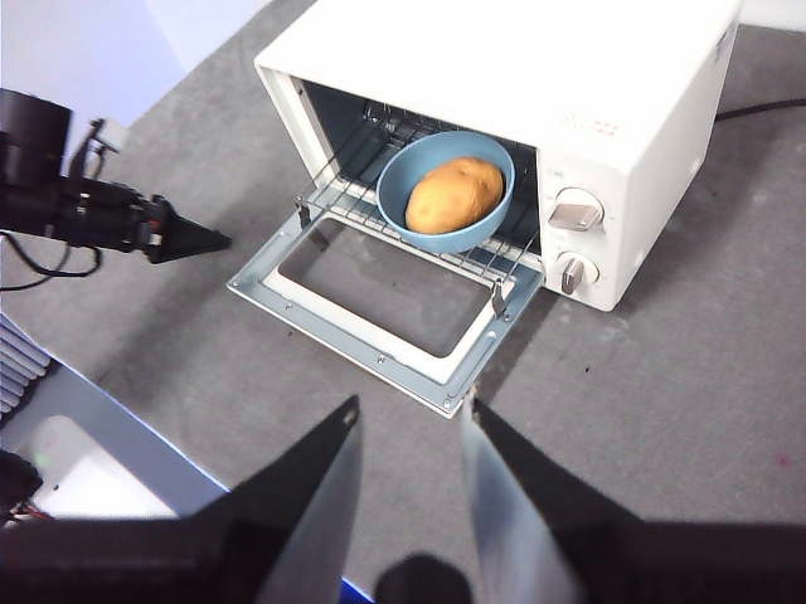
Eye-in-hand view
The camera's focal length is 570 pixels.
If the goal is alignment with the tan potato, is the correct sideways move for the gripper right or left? right
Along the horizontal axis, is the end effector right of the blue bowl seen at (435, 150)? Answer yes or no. no
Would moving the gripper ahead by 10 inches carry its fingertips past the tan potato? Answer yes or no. no
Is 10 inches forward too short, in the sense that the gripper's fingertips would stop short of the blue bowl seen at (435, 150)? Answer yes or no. yes
